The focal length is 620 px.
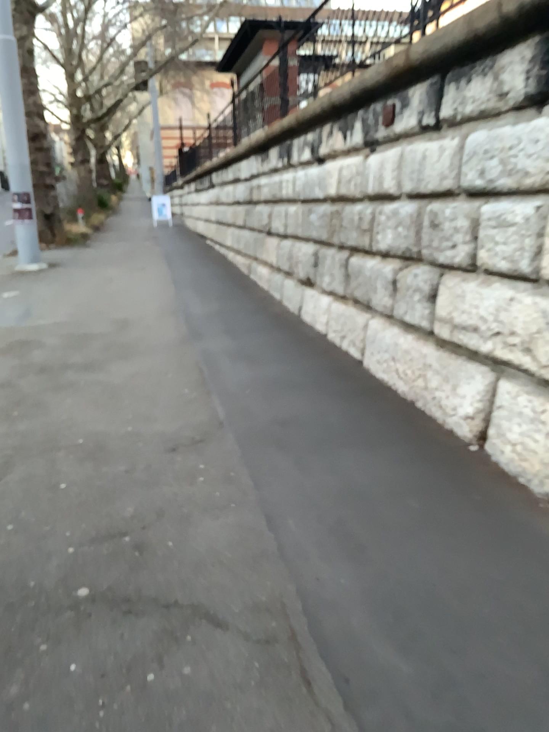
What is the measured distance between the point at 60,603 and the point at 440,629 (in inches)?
53.7

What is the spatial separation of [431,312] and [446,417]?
754 mm

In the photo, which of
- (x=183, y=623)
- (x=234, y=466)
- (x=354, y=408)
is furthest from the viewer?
(x=354, y=408)

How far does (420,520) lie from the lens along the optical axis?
108 inches

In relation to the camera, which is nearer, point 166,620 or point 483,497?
point 166,620

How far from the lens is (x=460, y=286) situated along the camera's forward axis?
3.81 m

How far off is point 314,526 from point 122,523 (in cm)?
86

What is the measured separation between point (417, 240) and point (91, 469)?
2.69 meters

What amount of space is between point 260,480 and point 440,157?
97.5 inches

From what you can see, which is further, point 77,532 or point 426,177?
point 426,177

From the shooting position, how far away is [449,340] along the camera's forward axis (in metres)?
3.94

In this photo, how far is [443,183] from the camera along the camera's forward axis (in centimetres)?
403

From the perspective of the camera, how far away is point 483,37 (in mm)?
3520

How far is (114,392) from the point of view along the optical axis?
4645 mm

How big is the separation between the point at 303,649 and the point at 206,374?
10.1ft

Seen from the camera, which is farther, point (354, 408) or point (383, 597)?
point (354, 408)

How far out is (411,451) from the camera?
346cm

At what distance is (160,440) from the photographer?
3691mm

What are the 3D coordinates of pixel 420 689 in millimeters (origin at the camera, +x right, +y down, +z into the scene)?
(440, 991, 1844)

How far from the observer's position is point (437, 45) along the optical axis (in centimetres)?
410

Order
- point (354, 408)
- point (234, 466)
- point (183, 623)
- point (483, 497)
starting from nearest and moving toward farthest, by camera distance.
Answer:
point (183, 623) → point (483, 497) → point (234, 466) → point (354, 408)

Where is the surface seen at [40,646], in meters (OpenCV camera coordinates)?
(-0.79, 0.97, 2.08)

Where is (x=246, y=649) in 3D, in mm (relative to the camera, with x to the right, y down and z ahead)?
(-90, 955, 2020)
